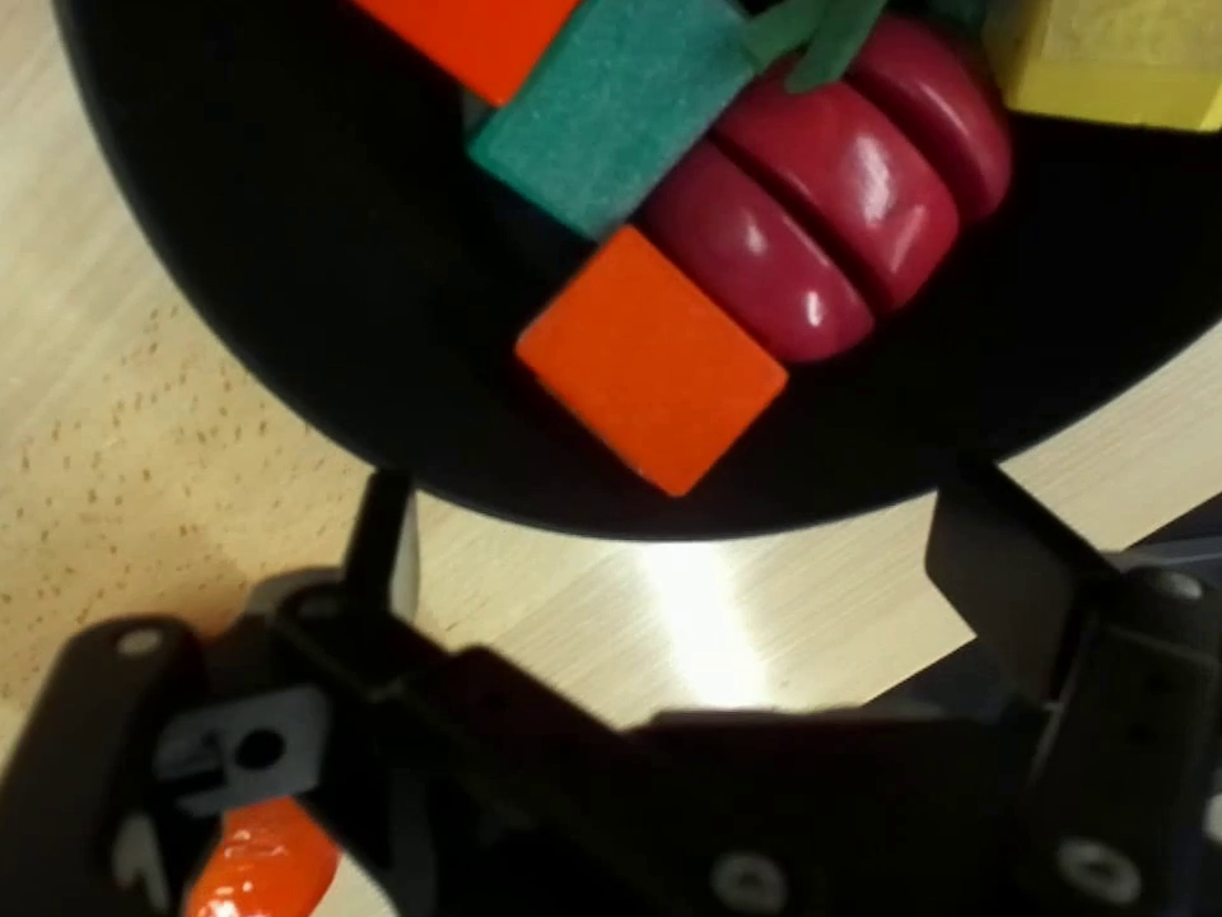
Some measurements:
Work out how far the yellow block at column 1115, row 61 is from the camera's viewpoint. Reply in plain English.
12.7 cm or so.
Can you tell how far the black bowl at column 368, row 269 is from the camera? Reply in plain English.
Estimated at 15.8 cm.
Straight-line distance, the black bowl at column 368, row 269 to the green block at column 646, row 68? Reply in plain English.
I'd say 5.6 cm.
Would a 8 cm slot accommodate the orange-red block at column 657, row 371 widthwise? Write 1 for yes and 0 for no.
1
